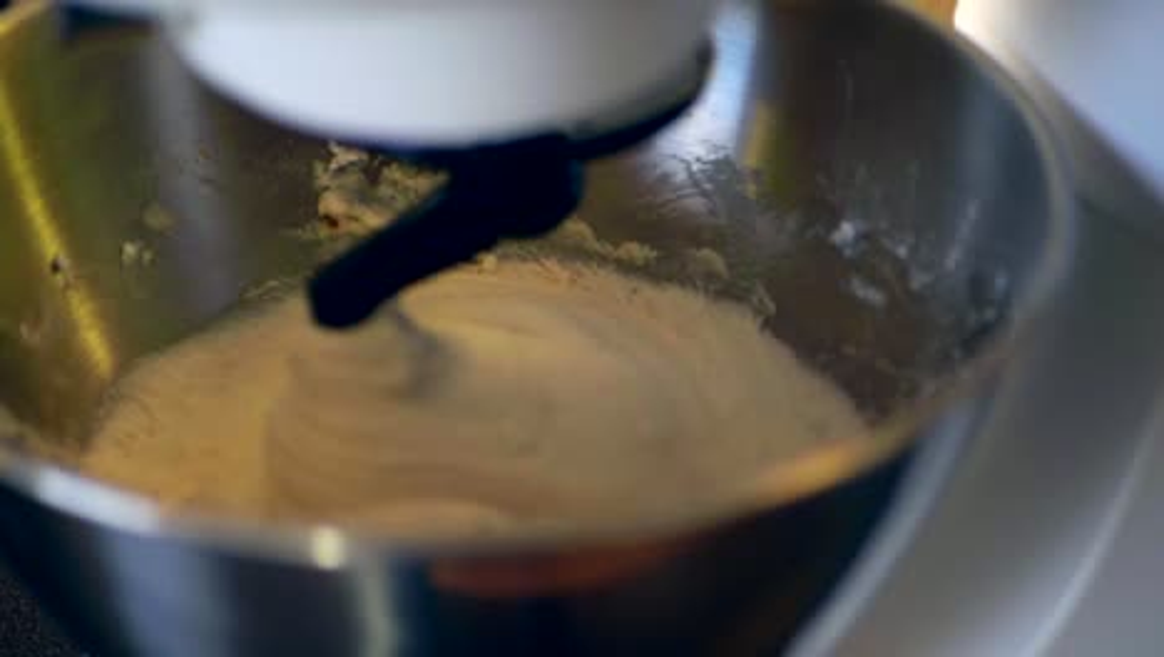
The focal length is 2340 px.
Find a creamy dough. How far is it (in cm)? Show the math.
Position in the image: (471, 404)
Opposite edges: (98, 434), (836, 389)
Span in the image = sqrt((836 - 98)**2 + (434 - 389)**2) = 739 px
Actual span ~ 16.5 cm
Distance from the camera = focal length * actual span / span in the image = 2340 * 16.5 / 739 = 52.2 cm
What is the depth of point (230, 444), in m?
0.520
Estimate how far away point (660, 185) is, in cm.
56.7
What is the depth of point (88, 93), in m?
0.513
